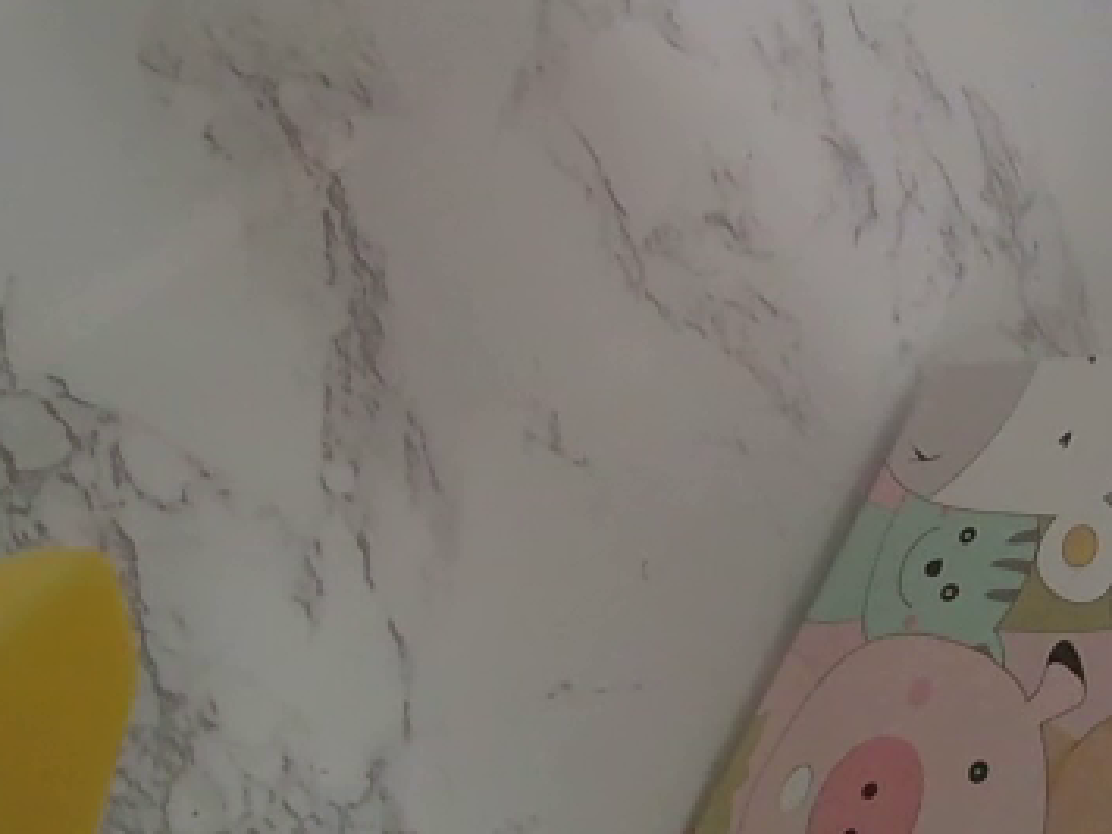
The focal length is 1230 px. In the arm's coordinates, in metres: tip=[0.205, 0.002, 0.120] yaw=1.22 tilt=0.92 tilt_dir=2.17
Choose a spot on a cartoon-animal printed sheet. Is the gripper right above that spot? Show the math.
Cartoon-animal printed sheet: at (919, 816)
Spot straight below the gripper: (167, 541)
Gap right in the image: about 0.114 m
Gap up in the image: about -0.044 m
Image right, in the arm's axes = (cos(yaw), sin(yaw)) = (cos(1.22), sin(1.22)) = (0.344, 0.939)
Image up, in the arm's axes = (-sin(yaw), cos(yaw)) = (-0.939, 0.344)
Move = gap right * image right + gap up * image up = 0.114 * (0.344, 0.939) + (-0.044) * (-0.939, 0.344) = (0.081, 0.092) m
New position = tip + move = (0.205, 0.002) + (0.081, 0.092) = (0.286, 0.094) m
Length of the move = sqrt(0.081^2 + 0.092^2) = 0.123 m
Lined up (within 0.02 m)? 0.123 >= 0.02, so no
